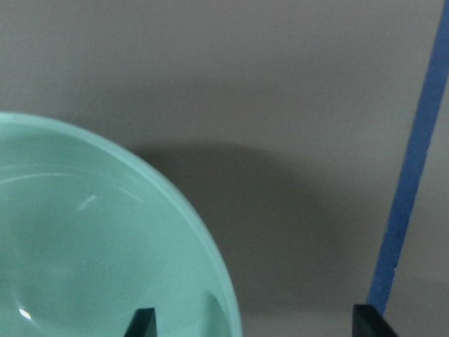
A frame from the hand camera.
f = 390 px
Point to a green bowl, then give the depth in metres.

[60, 256], 0.19 m

